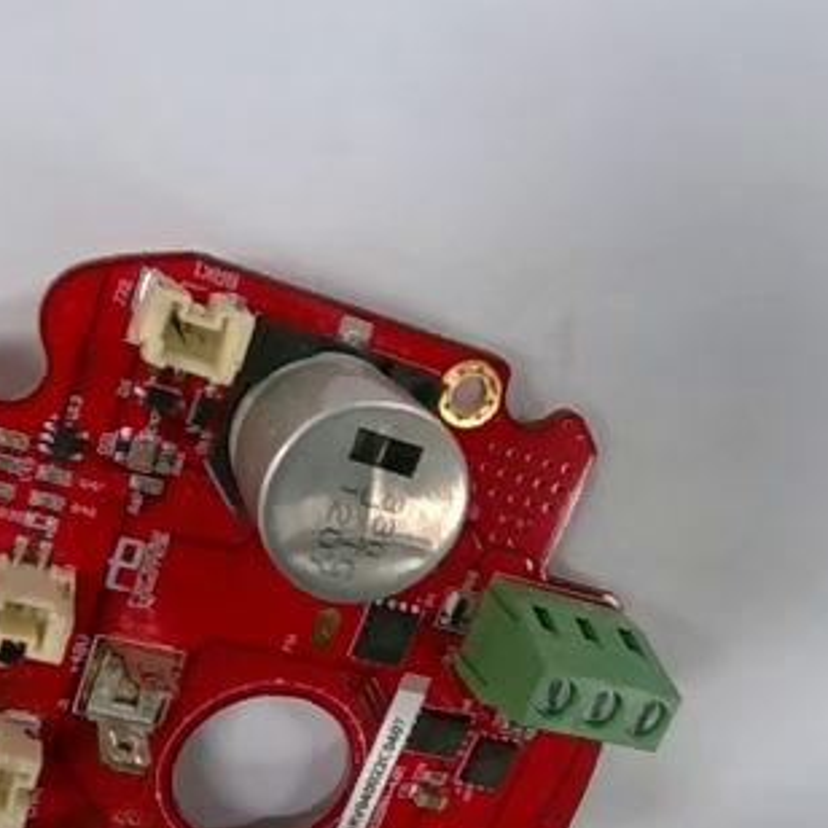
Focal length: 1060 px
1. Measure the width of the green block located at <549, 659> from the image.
About 0.020 m.
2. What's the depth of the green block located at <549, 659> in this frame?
That's 0.093 m.
